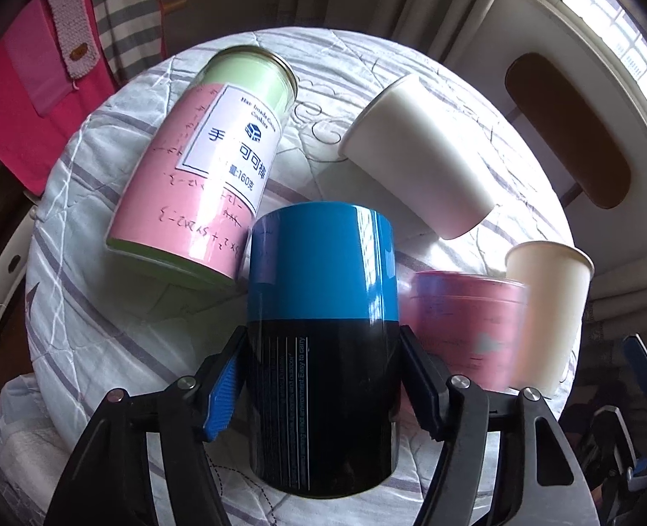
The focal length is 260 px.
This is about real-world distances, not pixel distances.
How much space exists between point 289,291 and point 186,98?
105 millimetres

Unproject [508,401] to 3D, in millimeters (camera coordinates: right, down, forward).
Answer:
(64, 48, 64)

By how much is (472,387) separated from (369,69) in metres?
0.278

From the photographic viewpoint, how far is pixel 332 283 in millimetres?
85

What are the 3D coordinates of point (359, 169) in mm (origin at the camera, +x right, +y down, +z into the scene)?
(24, -64, 170)

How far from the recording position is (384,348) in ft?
0.277

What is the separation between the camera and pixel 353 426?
0.240 ft

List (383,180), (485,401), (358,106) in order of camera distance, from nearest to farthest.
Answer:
1. (485,401)
2. (383,180)
3. (358,106)

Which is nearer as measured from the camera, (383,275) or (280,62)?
(383,275)

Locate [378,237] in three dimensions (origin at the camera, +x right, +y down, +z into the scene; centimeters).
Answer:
(2.0, -0.9, 9.5)

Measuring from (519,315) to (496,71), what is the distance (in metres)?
0.772

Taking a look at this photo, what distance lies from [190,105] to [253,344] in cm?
10.8

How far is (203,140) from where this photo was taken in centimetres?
8.8

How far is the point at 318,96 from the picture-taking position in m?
0.184

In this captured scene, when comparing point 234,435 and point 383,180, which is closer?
point 234,435

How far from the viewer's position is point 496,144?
21.3 centimetres

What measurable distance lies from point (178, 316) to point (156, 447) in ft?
0.271

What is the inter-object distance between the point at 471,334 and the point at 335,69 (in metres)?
0.246

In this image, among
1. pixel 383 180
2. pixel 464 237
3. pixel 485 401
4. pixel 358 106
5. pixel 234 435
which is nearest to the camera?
pixel 485 401

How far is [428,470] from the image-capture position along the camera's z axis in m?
0.118

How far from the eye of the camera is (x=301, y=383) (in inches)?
3.04

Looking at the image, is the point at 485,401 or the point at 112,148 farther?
the point at 112,148

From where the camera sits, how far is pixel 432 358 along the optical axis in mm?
90
